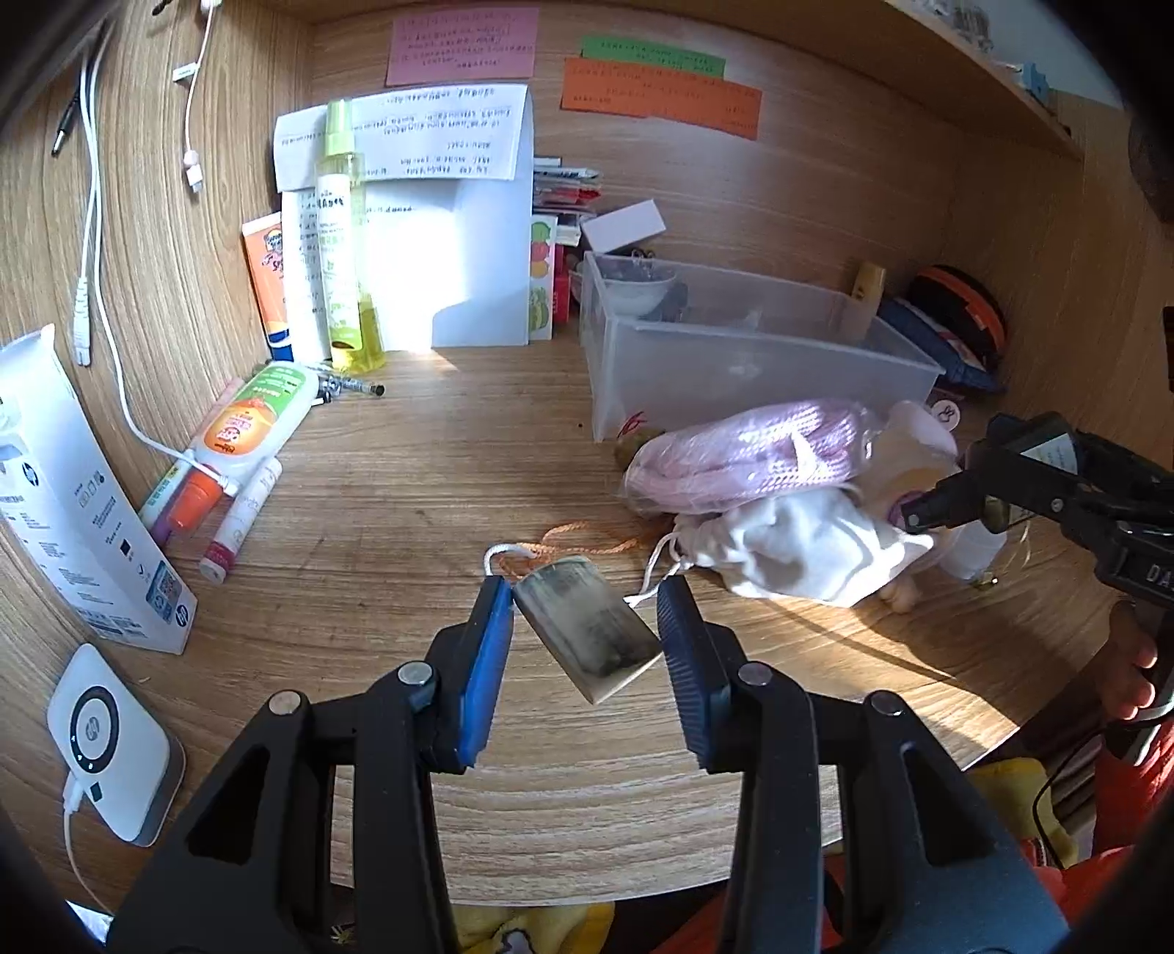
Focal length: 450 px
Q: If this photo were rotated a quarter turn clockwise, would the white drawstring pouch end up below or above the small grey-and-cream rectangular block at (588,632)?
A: Below.
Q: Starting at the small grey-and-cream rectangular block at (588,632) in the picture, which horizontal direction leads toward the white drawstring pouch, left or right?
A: Right.
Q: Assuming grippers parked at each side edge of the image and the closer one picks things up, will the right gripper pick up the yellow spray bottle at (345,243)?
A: No.
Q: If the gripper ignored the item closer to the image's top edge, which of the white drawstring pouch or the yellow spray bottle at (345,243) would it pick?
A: The white drawstring pouch.
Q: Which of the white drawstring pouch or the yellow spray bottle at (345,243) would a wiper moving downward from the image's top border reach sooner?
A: The yellow spray bottle.
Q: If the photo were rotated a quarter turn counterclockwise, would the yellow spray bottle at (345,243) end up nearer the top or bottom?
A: Bottom.
